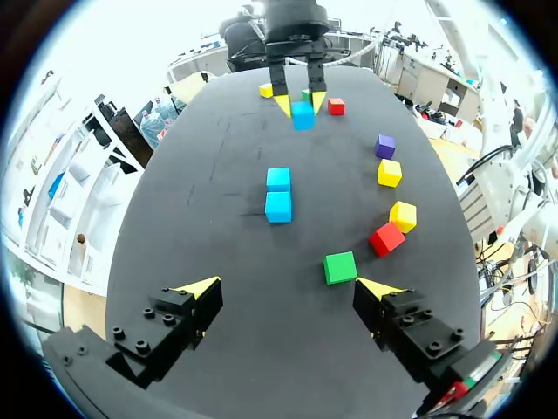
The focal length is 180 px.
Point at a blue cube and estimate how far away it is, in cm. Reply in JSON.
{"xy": [277, 201], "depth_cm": 23.1}
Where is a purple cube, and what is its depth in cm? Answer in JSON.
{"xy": [386, 143], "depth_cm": 26.5}
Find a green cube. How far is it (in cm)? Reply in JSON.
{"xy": [340, 266], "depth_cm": 18.5}
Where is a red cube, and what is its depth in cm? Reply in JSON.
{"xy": [388, 236], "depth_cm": 19.4}
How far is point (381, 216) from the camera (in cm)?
23.9
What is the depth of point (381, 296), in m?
0.073
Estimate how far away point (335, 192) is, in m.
0.263
